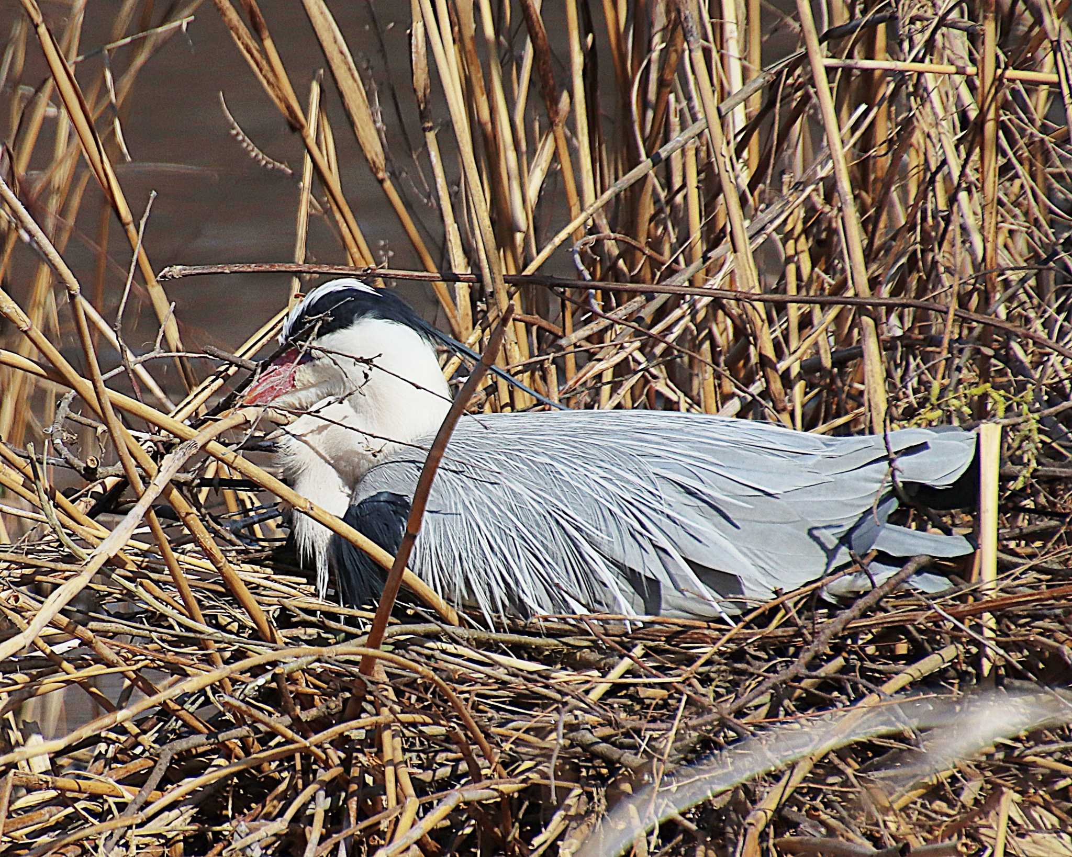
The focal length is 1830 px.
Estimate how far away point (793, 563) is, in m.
1.604
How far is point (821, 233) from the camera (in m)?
1.846
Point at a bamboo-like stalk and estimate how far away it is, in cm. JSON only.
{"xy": [987, 521], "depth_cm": 149.5}
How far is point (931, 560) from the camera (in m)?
1.556
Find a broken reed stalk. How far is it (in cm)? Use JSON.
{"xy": [426, 486], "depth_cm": 122.6}
